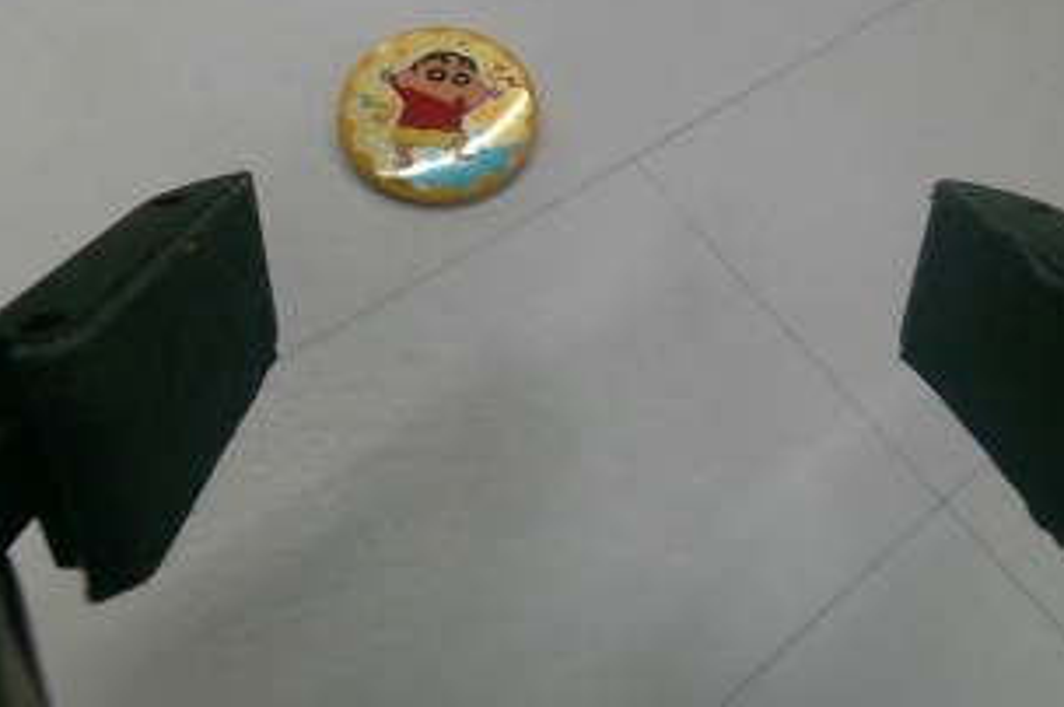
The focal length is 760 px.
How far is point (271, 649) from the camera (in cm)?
12.1
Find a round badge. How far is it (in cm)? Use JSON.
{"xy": [439, 106], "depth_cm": 16.4}
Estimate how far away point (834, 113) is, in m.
0.180
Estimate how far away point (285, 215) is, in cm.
15.9
